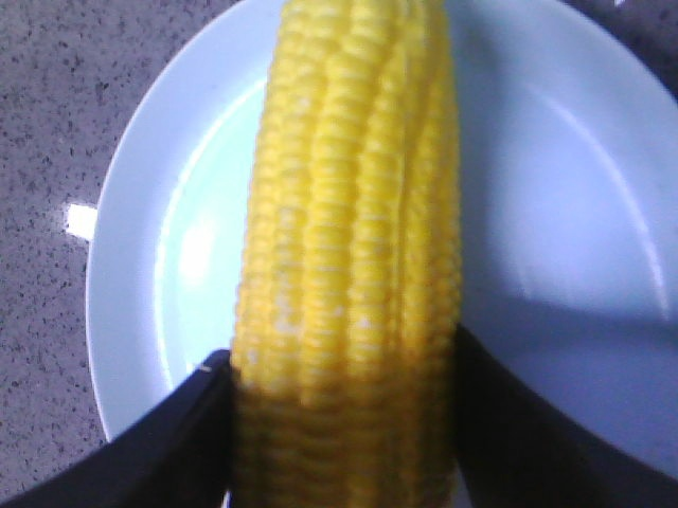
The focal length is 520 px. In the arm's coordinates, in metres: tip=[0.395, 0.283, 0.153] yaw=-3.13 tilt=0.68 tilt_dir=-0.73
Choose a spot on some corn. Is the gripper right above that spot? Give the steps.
Corn: pixel (350, 265)
Where the gripper would land: (349, 384)
Error right in the image ≈ 0.013 m
Error up in the image ≈ 0.026 m
Image right, in the arm's axes = (cos(yaw), sin(yaw)) = (cos(-3.13), sin(-3.13)) = (-1.000, -0.012)
Image up, in the arm's axes = (-sin(yaw), cos(yaw)) = (0.012, -1.000)
Move = error right × image right + error up × image up = 0.013 × (-1.000, -0.012) + 0.026 × (0.012, -1.000) = (-0.013, -0.026) m
Goal = tip + move = (0.395, 0.283) + (-0.013, -0.026) = (0.382, 0.257) m
Distance to move = √((-0.013)² + (-0.026)²) = 0.029 m
Lined up (within 0.02 m)? 0.029 ≥ 0.02, so no
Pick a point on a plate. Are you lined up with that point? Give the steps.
Plate: pixel (551, 168)
Where the gripper would land: (349, 384)
Error right in the image ≈ 0.040 m
Error up in the image ≈ 0.048 m
Image right, in the arm's axes = (cos(yaw), sin(yaw)) = (cos(-3.13), sin(-3.13)) = (-1.000, -0.012)
Image up, in the arm's axes = (-sin(yaw), cos(yaw)) = (0.012, -1.000)
Move = error right × image right + error up × image up = 0.040 × (-1.000, -0.012) + 0.048 × (0.012, -1.000) = (-0.039, -0.048) m
Goal = tip + move = (0.395, 0.283) + (-0.039, -0.048) = (0.356, 0.235) m
Distance to move = √((-0.039)² + (-0.048)²) = 0.062 m
Lined up (within 0.02 m)? 0.062 ≥ 0.02, so no
